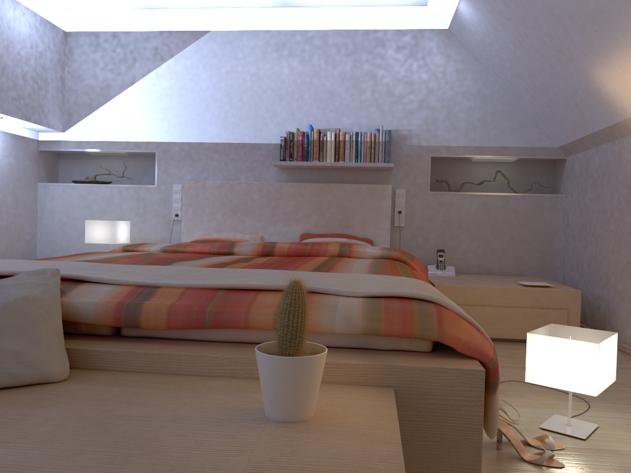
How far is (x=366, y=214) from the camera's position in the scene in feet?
13.8

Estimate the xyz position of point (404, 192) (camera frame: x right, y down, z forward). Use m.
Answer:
(0.69, -0.34, 4.24)

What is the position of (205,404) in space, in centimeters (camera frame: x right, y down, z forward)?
(-23, 35, 113)

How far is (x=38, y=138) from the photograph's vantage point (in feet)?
14.9

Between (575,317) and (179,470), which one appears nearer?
(179,470)

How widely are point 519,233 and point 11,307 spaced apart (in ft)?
12.1

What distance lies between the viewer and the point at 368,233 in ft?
13.8

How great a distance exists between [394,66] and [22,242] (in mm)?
3268

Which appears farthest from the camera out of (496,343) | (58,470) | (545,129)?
(545,129)

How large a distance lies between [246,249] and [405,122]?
178cm

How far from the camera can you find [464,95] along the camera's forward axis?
4.20m

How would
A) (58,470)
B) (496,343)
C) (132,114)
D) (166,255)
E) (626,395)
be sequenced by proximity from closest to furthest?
(58,470) → (626,395) → (166,255) → (496,343) → (132,114)

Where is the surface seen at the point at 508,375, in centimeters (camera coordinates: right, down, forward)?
(90, 65, 254)

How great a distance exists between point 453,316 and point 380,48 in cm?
331

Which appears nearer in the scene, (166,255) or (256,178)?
(166,255)

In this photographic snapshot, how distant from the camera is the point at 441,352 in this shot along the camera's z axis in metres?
1.42

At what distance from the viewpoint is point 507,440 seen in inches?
69.5

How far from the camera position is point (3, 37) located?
3.76 meters

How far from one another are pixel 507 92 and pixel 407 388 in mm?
3452

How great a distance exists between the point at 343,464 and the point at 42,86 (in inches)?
168

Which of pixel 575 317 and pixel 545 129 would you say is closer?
pixel 575 317

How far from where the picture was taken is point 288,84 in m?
4.34

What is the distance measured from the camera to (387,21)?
4249 mm
